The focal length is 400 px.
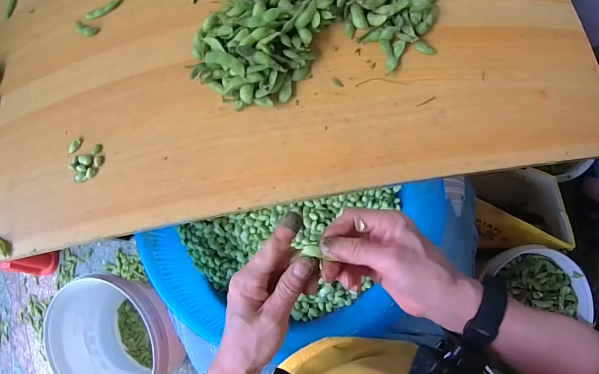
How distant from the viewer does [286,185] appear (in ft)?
1.245

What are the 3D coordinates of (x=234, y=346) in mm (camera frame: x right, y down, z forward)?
(-54, 124, 297)

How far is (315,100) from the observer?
394 mm

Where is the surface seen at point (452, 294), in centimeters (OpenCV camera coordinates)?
(11.7, 8.2, 28.2)

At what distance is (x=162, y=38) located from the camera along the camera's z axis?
0.425 m

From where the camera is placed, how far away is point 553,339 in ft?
0.856

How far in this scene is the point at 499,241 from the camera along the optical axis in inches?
33.26

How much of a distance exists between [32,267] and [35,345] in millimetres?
257

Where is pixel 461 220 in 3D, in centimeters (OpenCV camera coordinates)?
(23.8, 4.7, 55.3)

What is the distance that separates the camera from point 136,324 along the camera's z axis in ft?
3.448

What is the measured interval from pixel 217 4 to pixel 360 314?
450 millimetres

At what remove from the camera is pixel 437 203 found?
503mm

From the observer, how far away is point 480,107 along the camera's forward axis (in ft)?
1.268

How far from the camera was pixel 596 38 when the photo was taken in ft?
3.308
